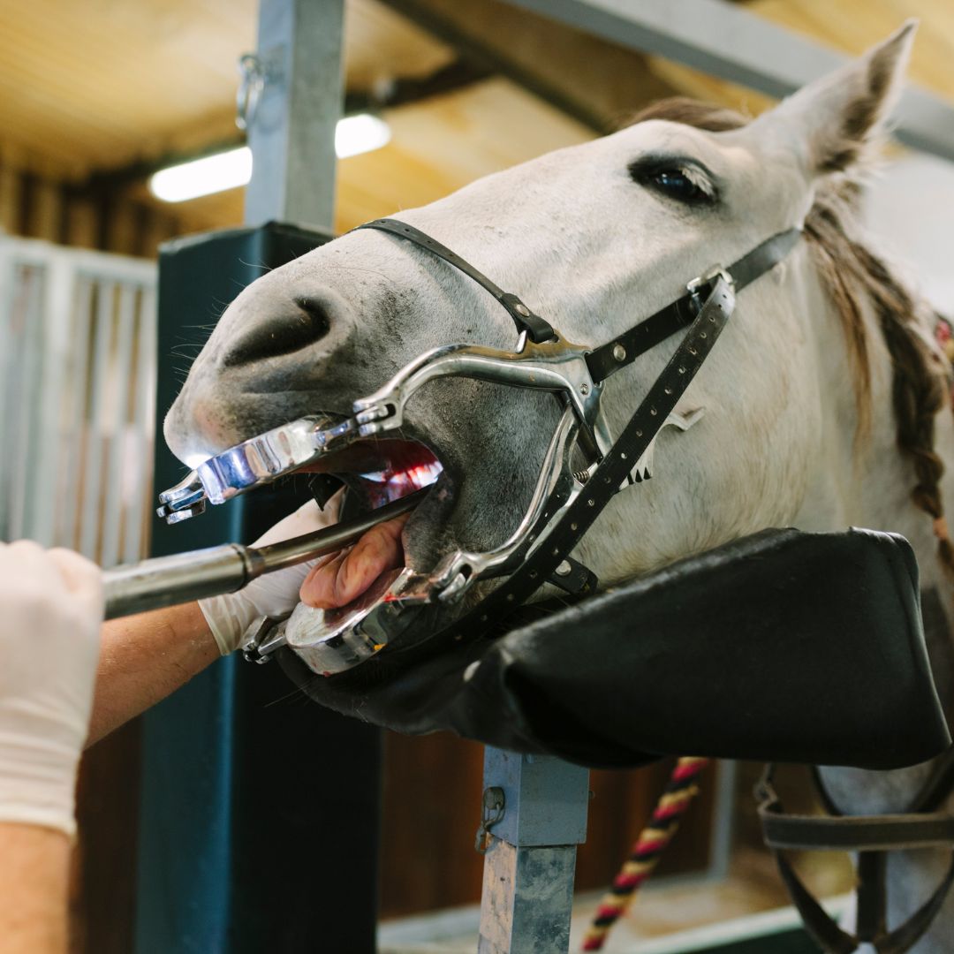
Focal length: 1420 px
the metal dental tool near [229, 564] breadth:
1.1 inches
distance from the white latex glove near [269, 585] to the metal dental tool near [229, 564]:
12.1 inches
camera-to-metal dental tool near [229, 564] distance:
35.7 inches
